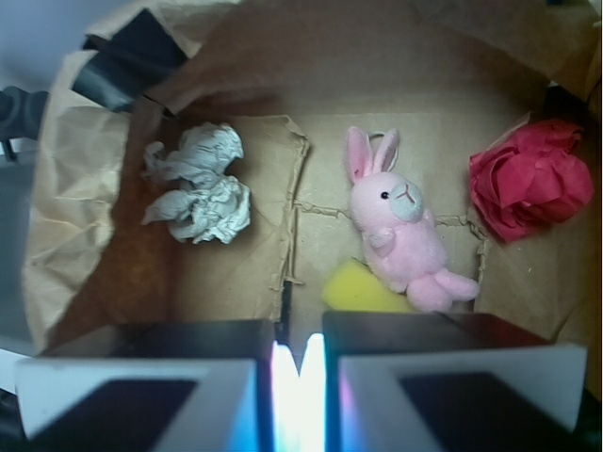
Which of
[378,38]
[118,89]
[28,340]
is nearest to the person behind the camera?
[118,89]

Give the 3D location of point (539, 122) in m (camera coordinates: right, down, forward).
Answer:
(0.129, -0.055, 0.148)

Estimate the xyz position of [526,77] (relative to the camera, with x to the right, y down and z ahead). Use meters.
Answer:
(0.141, -0.090, 0.168)

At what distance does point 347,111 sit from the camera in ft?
0.637

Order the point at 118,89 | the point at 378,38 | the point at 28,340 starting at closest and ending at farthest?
the point at 118,89
the point at 378,38
the point at 28,340

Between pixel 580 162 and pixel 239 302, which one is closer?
pixel 580 162

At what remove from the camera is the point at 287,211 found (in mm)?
193

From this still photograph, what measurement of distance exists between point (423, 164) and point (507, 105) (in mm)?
62

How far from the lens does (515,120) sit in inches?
6.89

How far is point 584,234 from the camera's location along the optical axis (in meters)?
0.162

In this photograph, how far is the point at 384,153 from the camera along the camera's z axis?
18.0 centimetres

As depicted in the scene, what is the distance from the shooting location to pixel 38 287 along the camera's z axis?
98mm

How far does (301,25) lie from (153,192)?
0.121 meters

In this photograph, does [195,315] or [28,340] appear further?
[28,340]

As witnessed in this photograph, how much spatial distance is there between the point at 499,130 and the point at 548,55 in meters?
0.060

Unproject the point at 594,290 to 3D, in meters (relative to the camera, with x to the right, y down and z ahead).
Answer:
(0.173, 0.034, 0.156)

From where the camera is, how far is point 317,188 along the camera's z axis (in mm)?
194

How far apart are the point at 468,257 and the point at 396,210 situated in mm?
64

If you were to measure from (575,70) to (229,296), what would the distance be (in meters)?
0.210

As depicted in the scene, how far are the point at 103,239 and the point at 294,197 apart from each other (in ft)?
0.365

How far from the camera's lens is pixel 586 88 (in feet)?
0.380

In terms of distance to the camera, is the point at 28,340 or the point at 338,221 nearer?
the point at 338,221

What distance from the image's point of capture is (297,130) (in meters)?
0.181
